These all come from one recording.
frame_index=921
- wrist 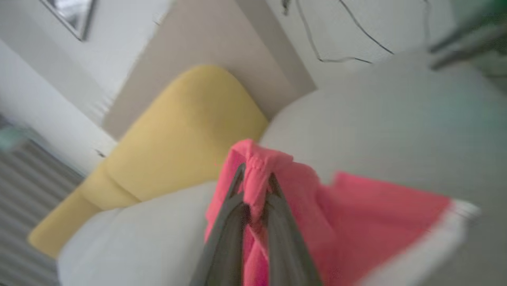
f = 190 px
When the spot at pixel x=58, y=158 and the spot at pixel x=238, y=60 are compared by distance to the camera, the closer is the spot at pixel x=238, y=60.
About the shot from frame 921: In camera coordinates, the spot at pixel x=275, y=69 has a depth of 73 cm.
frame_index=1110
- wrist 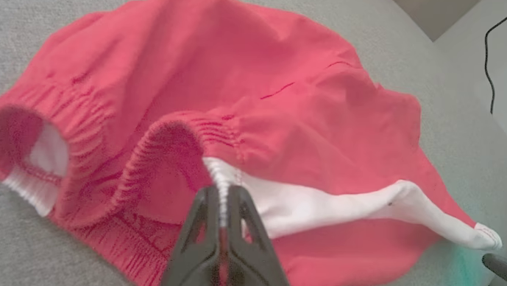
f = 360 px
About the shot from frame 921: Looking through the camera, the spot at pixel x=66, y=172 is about 258 cm away.
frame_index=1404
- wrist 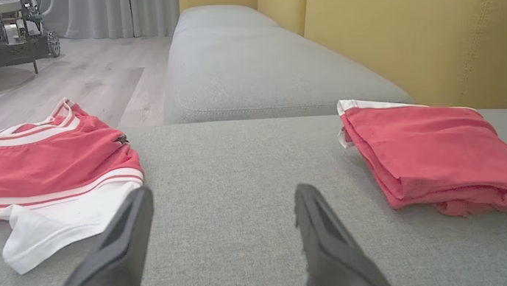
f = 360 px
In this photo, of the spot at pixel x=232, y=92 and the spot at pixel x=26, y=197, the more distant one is the spot at pixel x=232, y=92.
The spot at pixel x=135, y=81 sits 211 cm from the camera.
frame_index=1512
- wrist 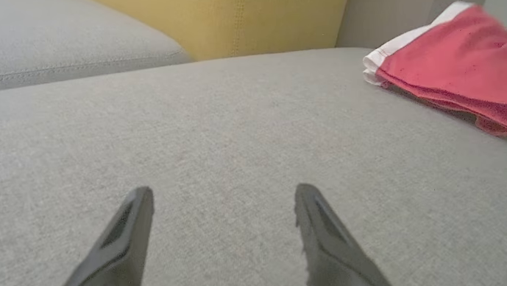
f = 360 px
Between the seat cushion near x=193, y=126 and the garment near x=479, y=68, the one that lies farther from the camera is the garment.
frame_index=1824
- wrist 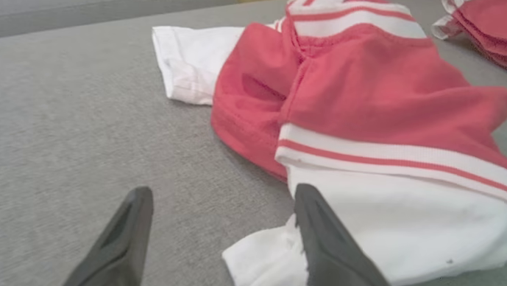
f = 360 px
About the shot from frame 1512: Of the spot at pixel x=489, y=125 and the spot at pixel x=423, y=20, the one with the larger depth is the spot at pixel x=423, y=20.
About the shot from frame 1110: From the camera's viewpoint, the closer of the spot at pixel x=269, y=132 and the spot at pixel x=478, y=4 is the spot at pixel x=269, y=132.
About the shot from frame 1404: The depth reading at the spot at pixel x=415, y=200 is 33 cm.
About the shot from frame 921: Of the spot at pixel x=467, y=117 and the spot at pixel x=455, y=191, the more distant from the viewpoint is the spot at pixel x=467, y=117.
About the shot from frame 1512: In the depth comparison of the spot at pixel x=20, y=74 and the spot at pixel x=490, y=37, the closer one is the spot at pixel x=490, y=37.
